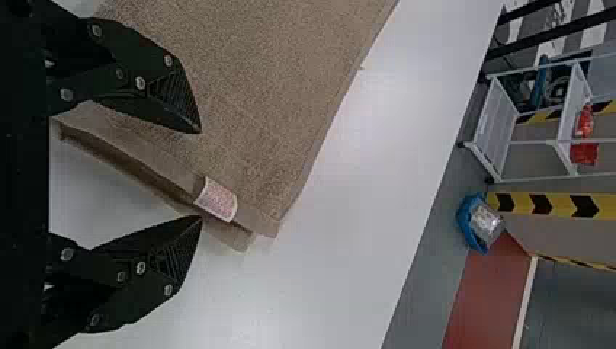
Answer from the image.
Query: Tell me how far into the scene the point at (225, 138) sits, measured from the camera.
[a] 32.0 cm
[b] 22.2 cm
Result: b
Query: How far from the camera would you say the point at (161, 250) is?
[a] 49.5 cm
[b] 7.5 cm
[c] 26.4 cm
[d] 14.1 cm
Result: d
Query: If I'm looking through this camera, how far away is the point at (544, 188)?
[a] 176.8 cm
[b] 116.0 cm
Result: a
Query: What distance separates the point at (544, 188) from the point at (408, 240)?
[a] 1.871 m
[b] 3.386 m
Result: a
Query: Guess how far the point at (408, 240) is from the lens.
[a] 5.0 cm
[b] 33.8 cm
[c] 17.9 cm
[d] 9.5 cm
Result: b
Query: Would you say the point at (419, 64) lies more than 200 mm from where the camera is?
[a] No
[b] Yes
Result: b
